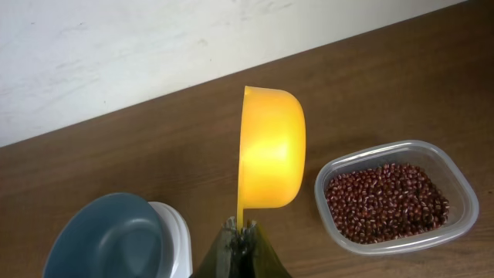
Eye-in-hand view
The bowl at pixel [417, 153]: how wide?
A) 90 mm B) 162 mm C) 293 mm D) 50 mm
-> B)
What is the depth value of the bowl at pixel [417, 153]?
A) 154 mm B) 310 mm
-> B)
